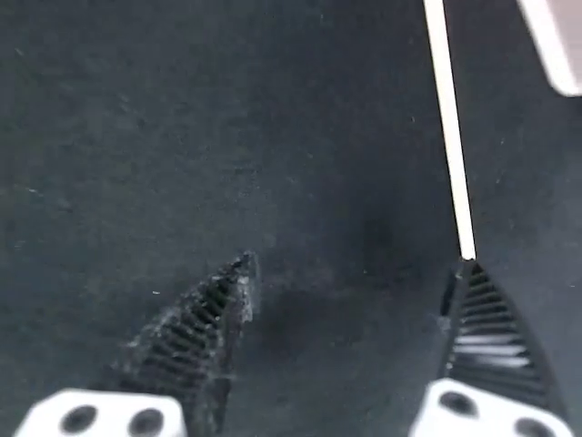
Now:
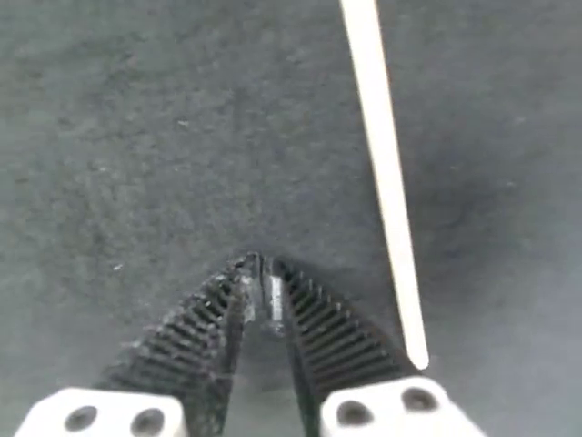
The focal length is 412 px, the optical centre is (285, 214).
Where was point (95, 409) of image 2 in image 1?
on the gripper
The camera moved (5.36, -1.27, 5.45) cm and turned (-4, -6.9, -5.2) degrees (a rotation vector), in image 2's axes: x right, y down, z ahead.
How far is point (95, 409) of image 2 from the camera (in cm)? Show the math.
Same point in image 1: it moves with the camera, so can't triangulate
Depth ≈ 7.6 cm
